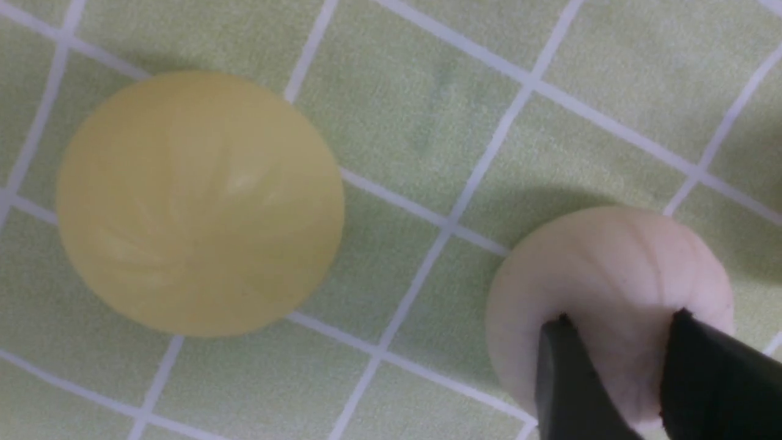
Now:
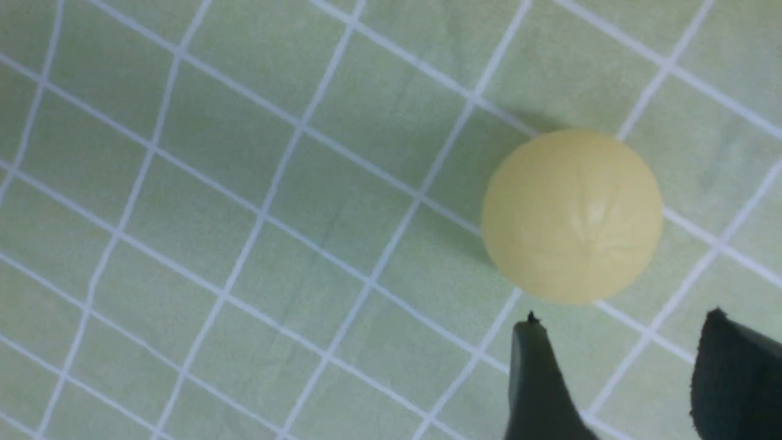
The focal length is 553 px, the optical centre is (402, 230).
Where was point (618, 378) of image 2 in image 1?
[355, 417]
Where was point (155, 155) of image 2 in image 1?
out of view
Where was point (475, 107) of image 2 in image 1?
[70, 53]
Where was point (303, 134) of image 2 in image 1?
out of view
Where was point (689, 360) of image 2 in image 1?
[439, 381]
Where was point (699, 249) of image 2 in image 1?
[426, 234]
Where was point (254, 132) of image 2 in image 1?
out of view
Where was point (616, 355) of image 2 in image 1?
[346, 388]
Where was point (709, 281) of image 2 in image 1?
[446, 274]
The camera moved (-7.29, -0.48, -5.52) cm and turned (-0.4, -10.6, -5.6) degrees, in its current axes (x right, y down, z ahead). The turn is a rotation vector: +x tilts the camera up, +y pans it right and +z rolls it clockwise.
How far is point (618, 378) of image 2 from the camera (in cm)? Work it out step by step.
Match in image 1: (355, 417)
Lens distortion: small
With the camera's turn undone = (355, 417) rotated by (0.4, 10.6, 5.6) degrees = (440, 412)
Parallax in x = 440 - 618 = -178 px
Pixels from centre = 440 - 402 = 38 px
Depth = (focal length × move right - pixels from centre × move ahead) / parallax = (553 × (-7.29) - 38 × (-5.52)) / (-178) = (-4031.37 - (-209.76)) / (-178) = -3821.61 / (-178) = 21.5 cm
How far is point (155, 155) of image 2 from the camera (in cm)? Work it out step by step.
Match in image 1: out of view, so can't triangulate
Depth ≈ 21.9 cm
